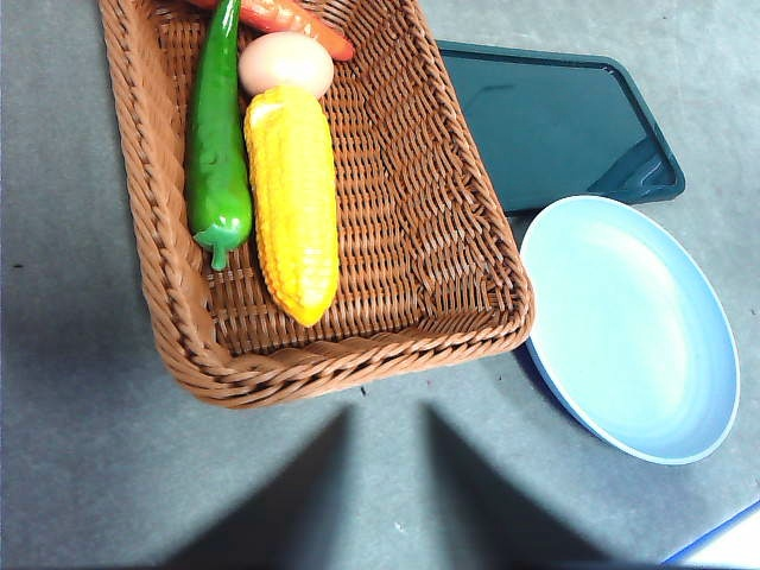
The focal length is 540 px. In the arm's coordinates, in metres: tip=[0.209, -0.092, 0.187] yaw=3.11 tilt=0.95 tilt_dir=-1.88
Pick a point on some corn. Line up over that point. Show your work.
Corn: pixel (289, 141)
Going straight down, the gripper lands at: (261, 520)
Gap right in the picture: about -0.019 m, ignoring height (the point only appears right of the landing spot because of the viewpoint)
Gap up in the picture: about 0.179 m
Picture right, in the arm's axes = (cos(yaw), sin(yaw)) = (cos(3.11), sin(3.11)) = (-1.000, 0.032)
Picture up, in the arm's axes = (-sin(yaw), cos(yaw)) = (-0.032, -1.000)
Move = gap right * picture right + gap up * picture up = -0.019 * (-1.000, 0.032) + 0.179 * (-0.032, -1.000) = (0.013, -0.180) m
New position = tip + move = (0.209, -0.092) + (0.013, -0.180) = (0.222, -0.272) m
Distance to move = sqrt(0.013^2 + (-0.180)^2) = 0.180 m
Already lined up (within 0.02 m)? 0.180 >= 0.02, so no
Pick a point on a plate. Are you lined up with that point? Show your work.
Plate: pixel (632, 344)
Going straight down, the gripper lands at: (261, 520)
Gap right in the picture: about 0.262 m
Gap up in the picture: about 0.133 m
Picture right, in the arm's axes = (cos(yaw), sin(yaw)) = (cos(3.11), sin(3.11)) = (-1.000, 0.032)
Picture up, in the arm's axes = (-sin(yaw), cos(yaw)) = (-0.032, -1.000)
Move = gap right * picture right + gap up * picture up = 0.262 * (-1.000, 0.032) + 0.133 * (-0.032, -1.000) = (-0.266, -0.125) m
New position = tip + move = (0.209, -0.092) + (-0.266, -0.125) = (-0.057, -0.217) m
Distance to move = sqrt((-0.266)^2 + (-0.125)^2) = 0.294 m
Lined up (within 0.02 m)? 0.294 >= 0.02, so no
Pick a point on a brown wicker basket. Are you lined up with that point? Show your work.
Brown wicker basket: pixel (434, 293)
Going straight down, the gripper lands at: (261, 520)
Gap right in the picture: about 0.087 m
Gap up in the picture: about 0.131 m
Picture right, in the arm's axes = (cos(yaw), sin(yaw)) = (cos(3.11), sin(3.11)) = (-1.000, 0.032)
Picture up, in the arm's axes = (-sin(yaw), cos(yaw)) = (-0.032, -1.000)
Move = gap right * picture right + gap up * picture up = 0.087 * (-1.000, 0.032) + 0.131 * (-0.032, -1.000) = (-0.091, -0.128) m
New position = tip + move = (0.209, -0.092) + (-0.091, -0.128) = (0.118, -0.220) m
Distance to move = sqrt((-0.091)^2 + (-0.128)^2) = 0.157 m
Lined up (within 0.02 m)? 0.157 >= 0.02, so no
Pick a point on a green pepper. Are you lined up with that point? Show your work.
Green pepper: pixel (220, 210)
Going straight down, the gripper lands at: (261, 520)
Gap right in the picture: about -0.046 m
Gap up in the picture: about 0.132 m
Picture right, in the arm's axes = (cos(yaw), sin(yaw)) = (cos(3.11), sin(3.11)) = (-1.000, 0.032)
Picture up, in the arm's axes = (-sin(yaw), cos(yaw)) = (-0.032, -1.000)
Move = gap right * picture right + gap up * picture up = -0.046 * (-1.000, 0.032) + 0.132 * (-0.032, -1.000) = (0.042, -0.133) m
New position = tip + move = (0.209, -0.092) + (0.042, -0.133) = (0.251, -0.225) m
Distance to move = sqrt(0.042^2 + (-0.133)^2) = 0.139 m
Lined up (within 0.02 m)? 0.139 >= 0.02, so no
